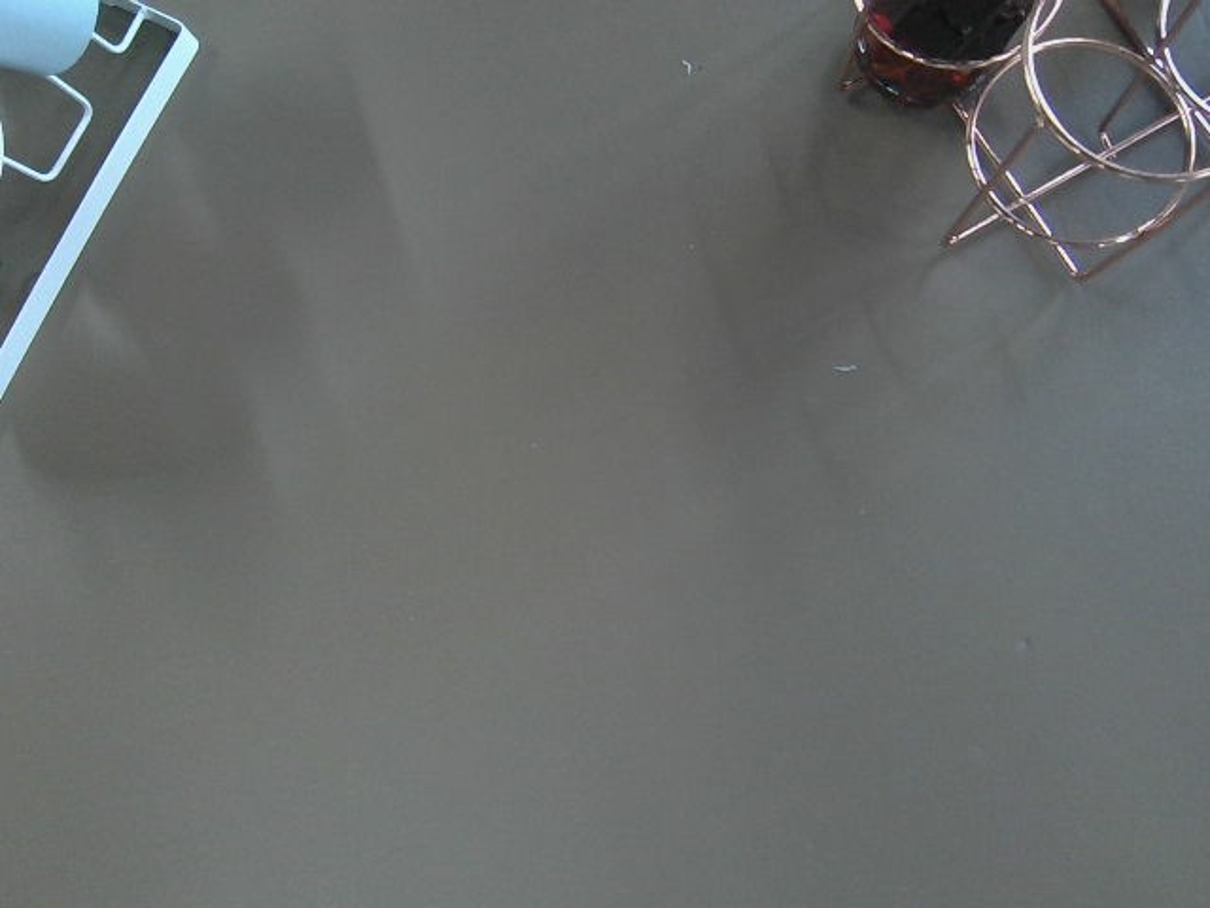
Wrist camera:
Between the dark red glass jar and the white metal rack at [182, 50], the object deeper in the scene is the white metal rack.
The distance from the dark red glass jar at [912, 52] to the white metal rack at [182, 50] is 34.4 cm.
